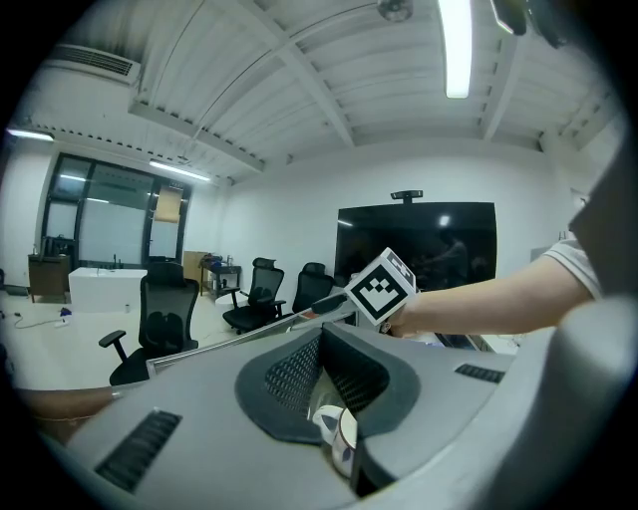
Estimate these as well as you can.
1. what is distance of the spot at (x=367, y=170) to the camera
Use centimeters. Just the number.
167.5
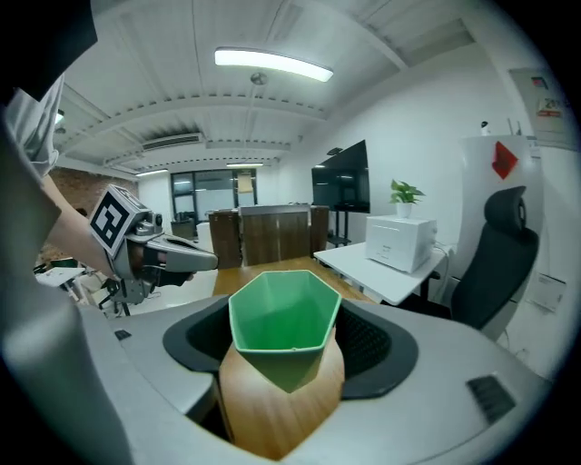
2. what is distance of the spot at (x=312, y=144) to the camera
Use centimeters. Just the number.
285.8
